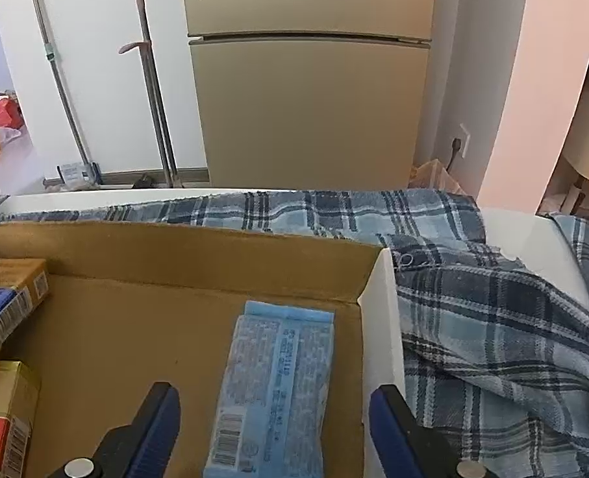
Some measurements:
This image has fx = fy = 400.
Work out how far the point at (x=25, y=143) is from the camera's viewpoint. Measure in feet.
6.9
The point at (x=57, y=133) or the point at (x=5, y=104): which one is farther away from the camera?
point at (x=5, y=104)
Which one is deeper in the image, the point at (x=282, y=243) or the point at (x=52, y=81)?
point at (x=52, y=81)
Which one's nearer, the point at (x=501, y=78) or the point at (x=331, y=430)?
point at (x=331, y=430)
